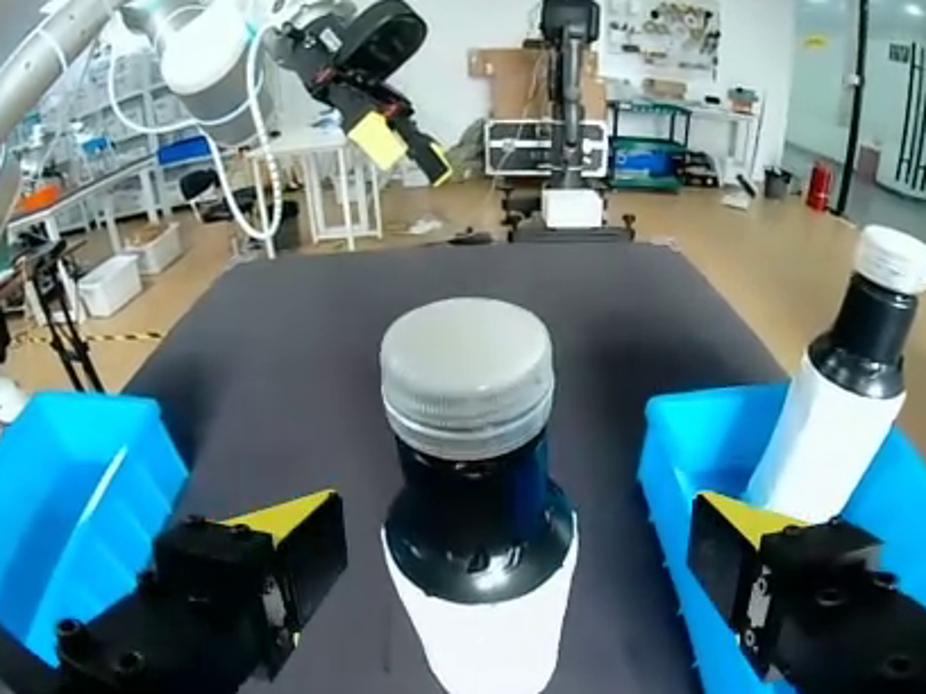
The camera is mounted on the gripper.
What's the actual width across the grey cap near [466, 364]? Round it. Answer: 4 centimeters.
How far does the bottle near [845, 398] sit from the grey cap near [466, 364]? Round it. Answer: 19 centimeters.
